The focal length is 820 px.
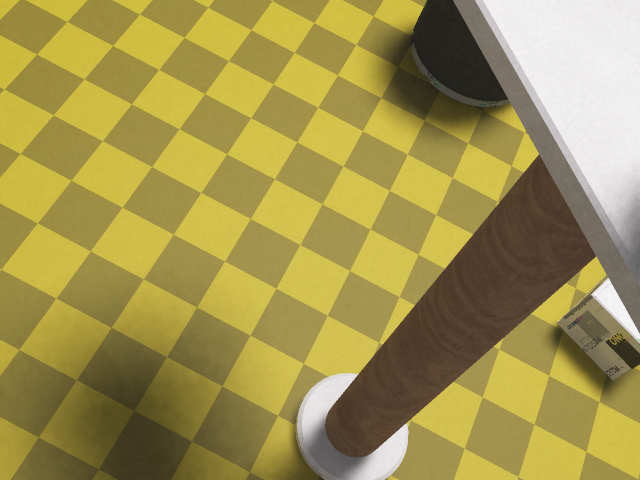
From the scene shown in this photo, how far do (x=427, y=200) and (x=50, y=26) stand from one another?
0.809 feet

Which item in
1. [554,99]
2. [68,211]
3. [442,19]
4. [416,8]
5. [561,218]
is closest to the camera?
[554,99]

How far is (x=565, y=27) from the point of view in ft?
0.58

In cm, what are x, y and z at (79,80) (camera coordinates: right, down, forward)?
(-13.9, -9.2, 47.4)

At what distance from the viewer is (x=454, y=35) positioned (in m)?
0.49

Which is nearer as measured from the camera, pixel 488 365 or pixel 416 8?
pixel 488 365

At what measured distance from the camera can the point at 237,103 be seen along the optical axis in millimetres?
493

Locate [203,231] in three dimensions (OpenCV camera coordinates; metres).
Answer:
(-0.063, -0.005, 0.446)

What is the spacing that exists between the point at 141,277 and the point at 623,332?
0.26 meters

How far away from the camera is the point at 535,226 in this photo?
21.6cm

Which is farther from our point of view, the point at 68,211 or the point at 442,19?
the point at 442,19

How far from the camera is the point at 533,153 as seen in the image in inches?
20.90

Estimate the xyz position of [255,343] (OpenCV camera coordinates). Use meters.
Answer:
(-0.033, 0.053, 0.422)

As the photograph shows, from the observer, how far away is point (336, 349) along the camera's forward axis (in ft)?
1.42

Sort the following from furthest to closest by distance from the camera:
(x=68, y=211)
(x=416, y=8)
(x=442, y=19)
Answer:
(x=416, y=8), (x=442, y=19), (x=68, y=211)

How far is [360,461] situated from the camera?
0.40 metres

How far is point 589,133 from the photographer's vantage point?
162mm

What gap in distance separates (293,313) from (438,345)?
0.16 metres

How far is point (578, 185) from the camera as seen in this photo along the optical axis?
157 millimetres

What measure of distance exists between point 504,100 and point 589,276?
125 mm

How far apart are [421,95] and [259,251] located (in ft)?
0.54

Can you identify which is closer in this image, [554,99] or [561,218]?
[554,99]

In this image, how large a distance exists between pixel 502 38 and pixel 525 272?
3.17 inches
